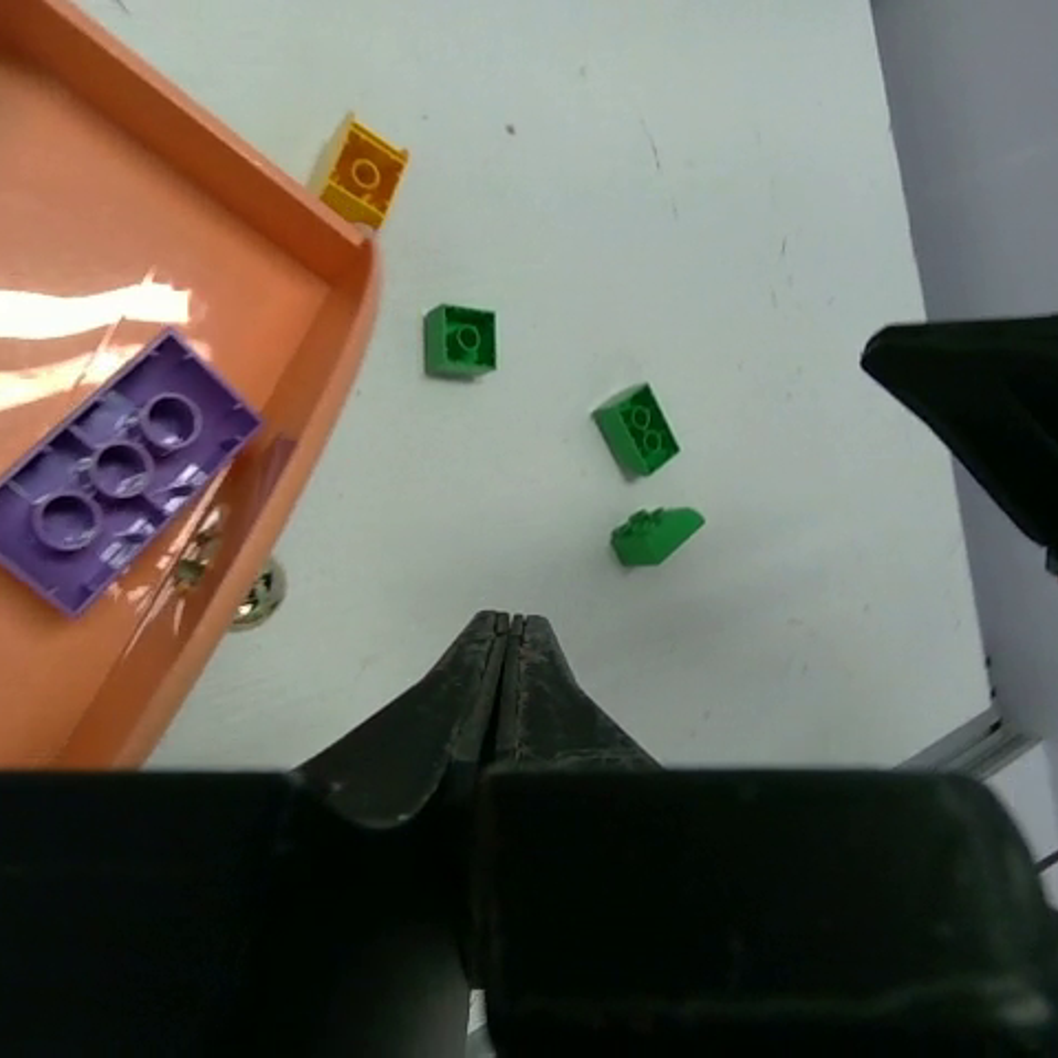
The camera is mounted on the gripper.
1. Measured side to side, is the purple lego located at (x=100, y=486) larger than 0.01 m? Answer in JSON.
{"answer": true}
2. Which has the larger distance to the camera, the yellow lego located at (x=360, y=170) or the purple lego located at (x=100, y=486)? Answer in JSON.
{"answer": "yellow lego"}
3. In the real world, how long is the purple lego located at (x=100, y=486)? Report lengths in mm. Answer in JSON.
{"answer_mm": 63}
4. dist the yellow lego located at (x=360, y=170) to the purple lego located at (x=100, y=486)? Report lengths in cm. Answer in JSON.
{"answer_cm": 26.8}
